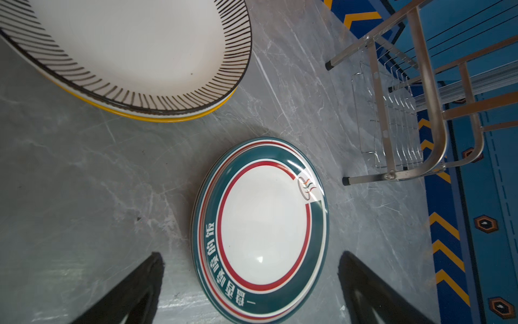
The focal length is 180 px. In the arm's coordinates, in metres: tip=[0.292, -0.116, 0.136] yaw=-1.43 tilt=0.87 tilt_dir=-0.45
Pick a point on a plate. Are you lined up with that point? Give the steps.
Plate: pixel (259, 225)
Going straight down, the gripper lands at: (200, 235)
Offset right in the image ≈ 0.080 m
Offset up in the image ≈ 0.003 m
Image right, in the arm's axes = (cos(yaw), sin(yaw)) = (cos(-1.43), sin(-1.43)) = (0.140, -0.990)
Image up, in the arm's axes = (-sin(yaw), cos(yaw)) = (0.990, 0.140)
Move = offset right × image right + offset up × image up = 0.080 × (0.140, -0.990) + 0.003 × (0.990, 0.140) = (0.014, -0.079) m
New position = tip + move = (0.292, -0.116) + (0.014, -0.079) = (0.306, -0.195) m
Distance to move = √(0.014² + (-0.079)²) = 0.080 m
Lined up (within 0.02 m)? 0.080 ≥ 0.02, so no
